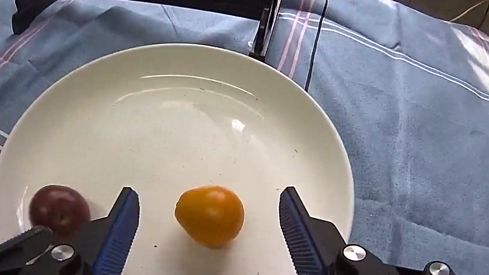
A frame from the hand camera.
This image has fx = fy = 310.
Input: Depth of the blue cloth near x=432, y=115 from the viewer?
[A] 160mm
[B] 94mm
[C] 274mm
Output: C
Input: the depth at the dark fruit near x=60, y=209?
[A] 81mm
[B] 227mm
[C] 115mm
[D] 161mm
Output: D
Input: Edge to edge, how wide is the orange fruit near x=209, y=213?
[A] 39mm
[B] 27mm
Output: A
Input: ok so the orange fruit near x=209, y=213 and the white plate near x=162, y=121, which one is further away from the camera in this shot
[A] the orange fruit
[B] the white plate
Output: B
